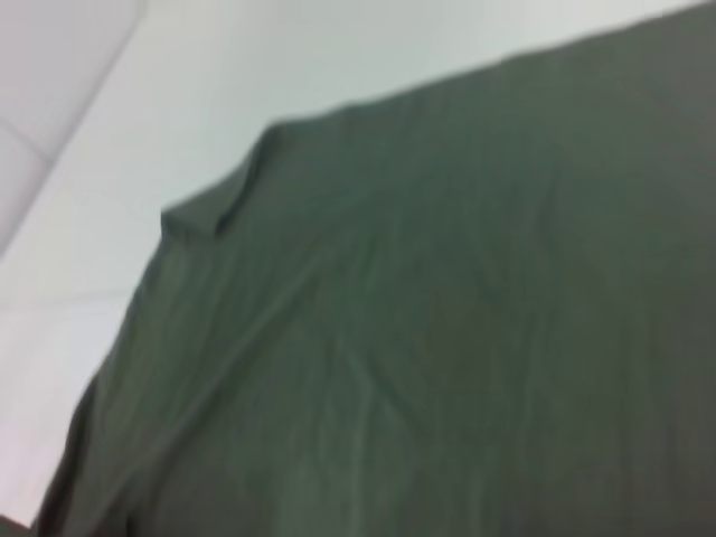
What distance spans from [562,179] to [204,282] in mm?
316

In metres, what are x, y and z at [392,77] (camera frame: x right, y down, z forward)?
(0.024, -0.173, 0.608)

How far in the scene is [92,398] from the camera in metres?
0.585

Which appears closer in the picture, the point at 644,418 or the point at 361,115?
the point at 644,418

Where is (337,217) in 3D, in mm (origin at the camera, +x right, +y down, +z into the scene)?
(-22, -43, 540)

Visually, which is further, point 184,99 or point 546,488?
point 184,99

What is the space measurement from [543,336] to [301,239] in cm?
23.5

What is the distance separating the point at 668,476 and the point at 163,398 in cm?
36.8

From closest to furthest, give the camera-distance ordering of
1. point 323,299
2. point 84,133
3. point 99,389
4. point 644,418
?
point 644,418 < point 323,299 < point 99,389 < point 84,133

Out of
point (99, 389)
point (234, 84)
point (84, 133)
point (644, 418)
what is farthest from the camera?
point (84, 133)

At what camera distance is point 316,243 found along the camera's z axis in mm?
536

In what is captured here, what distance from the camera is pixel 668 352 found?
0.337m

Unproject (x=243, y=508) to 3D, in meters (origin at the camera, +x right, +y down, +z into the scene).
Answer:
(-0.076, 0.148, 0.428)

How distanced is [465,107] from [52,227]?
1.826 ft

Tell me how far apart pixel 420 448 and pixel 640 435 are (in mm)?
118

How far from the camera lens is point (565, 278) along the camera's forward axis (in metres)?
0.394

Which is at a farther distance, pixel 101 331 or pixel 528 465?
pixel 101 331

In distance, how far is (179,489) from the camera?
46.6 cm

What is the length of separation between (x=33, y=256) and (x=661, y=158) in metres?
0.708

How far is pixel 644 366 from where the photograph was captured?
340 mm

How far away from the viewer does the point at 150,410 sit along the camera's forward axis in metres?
0.531

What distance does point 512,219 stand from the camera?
1.444 feet

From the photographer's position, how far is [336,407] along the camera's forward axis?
432 millimetres
